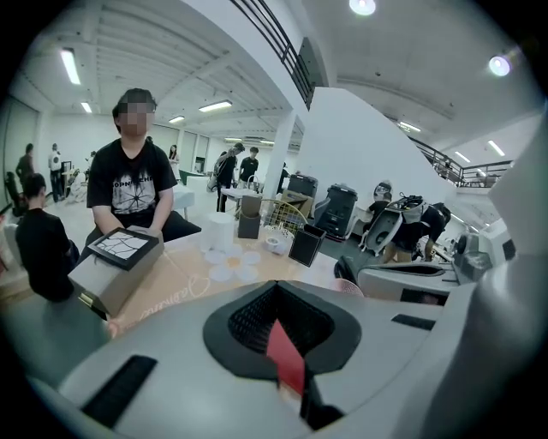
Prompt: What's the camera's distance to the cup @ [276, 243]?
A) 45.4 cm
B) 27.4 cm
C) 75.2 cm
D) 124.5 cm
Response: A)

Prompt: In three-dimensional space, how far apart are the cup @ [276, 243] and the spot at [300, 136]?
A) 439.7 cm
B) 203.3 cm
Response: A)

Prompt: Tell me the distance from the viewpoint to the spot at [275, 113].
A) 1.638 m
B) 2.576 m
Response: B)

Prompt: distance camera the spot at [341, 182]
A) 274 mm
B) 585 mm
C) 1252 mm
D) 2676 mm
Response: D)

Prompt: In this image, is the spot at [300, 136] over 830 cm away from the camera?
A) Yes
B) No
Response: B)

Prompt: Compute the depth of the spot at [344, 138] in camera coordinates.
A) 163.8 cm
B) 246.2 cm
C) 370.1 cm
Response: B)

